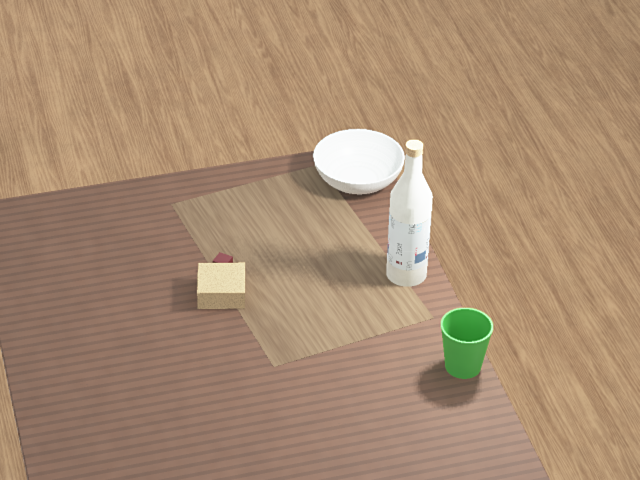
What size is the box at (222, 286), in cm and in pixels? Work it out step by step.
Actual size ~ 8.6 cm
Edge pixels: (197, 286), (244, 286)
Apparent size = 244 - 197 = 47 px
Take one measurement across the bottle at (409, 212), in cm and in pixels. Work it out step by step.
Actual size ~ 7.4 cm
Edge pixels: (389, 212), (430, 214)
Apparent size = sqrt((430 - 389)**2 + (214 - 212)**2) = 41 px
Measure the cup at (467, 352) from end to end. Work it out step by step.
Actual size ~ 12.3 cm
Edge pixels: (467, 308), (467, 378)
Apparent size = 378 - 308 = 70 px
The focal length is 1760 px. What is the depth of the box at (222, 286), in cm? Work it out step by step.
Depth = focal length * actual size / apparent size = 1760 * 8.6 / 47 = 322.0 cm
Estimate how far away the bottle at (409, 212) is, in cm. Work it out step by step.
Depth = focal length * actual size / apparent size = 1760 * 7.4 / 41 = 317.7 cm
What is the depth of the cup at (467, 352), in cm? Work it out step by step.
Depth = focal length * actual size / apparent size = 1760 * 12.3 / 70 = 309.3 cm
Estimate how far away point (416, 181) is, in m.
3.16
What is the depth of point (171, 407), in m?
3.04
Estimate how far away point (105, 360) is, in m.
3.12
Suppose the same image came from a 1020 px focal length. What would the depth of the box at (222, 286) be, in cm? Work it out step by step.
Depth = focal length * actual size / apparent size = 1020 * 8.6 / 47 = 186.6 cm
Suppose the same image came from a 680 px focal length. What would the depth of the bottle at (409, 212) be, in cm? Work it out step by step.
Depth = focal length * actual size / apparent size = 680 * 7.4 / 41 = 122.7 cm
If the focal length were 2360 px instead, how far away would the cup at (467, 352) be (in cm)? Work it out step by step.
Depth = focal length * actual size / apparent size = 2360 * 12.3 / 70 = 414.7 cm
